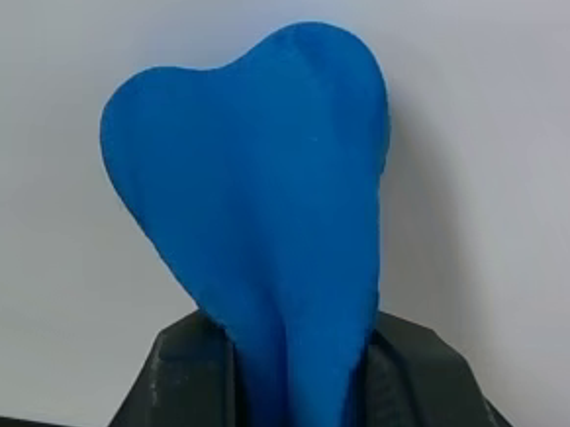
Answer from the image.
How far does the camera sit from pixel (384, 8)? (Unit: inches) about 4.4 in
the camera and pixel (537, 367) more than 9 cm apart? yes
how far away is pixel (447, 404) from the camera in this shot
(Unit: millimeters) about 72 mm
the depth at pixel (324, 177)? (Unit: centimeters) about 9.4 cm
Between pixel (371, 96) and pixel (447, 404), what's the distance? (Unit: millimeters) about 43 mm
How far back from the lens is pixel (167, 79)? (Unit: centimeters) about 9.9 cm
